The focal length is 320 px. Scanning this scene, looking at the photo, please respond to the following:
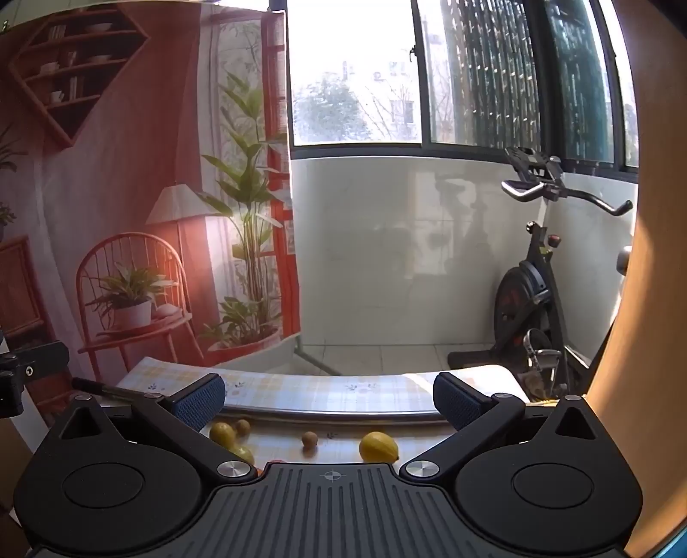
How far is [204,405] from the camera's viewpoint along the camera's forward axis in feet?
0.370

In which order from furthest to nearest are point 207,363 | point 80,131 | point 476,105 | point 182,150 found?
point 476,105 → point 207,363 → point 182,150 → point 80,131

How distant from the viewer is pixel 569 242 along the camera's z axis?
3.564 feet

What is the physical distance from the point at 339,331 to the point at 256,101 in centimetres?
117.7

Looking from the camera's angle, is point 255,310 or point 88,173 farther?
point 255,310

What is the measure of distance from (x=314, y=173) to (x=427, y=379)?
1107mm

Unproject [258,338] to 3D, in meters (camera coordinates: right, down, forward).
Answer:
(-0.297, 0.154, 1.337)

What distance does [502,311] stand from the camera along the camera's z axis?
1.329 metres

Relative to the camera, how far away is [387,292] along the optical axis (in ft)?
5.255

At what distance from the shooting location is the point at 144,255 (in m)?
0.954

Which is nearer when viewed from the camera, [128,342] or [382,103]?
[128,342]

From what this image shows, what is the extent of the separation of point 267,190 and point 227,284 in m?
0.402

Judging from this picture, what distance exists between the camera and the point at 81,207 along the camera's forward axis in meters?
0.763

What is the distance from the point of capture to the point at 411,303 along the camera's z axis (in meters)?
1.614

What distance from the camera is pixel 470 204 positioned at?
4.548ft

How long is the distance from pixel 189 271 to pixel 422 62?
1.496m

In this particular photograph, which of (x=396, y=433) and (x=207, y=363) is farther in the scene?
(x=207, y=363)

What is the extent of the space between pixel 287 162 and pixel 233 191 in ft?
0.884

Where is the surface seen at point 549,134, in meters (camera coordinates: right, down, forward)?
(1.194, -0.907, 1.254)

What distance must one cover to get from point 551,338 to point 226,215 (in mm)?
1263

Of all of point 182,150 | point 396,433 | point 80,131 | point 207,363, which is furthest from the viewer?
point 207,363

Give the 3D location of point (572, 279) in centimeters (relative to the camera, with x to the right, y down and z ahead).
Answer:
(102.4, -9.5, 106.3)

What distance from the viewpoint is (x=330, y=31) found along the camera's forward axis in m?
1.239
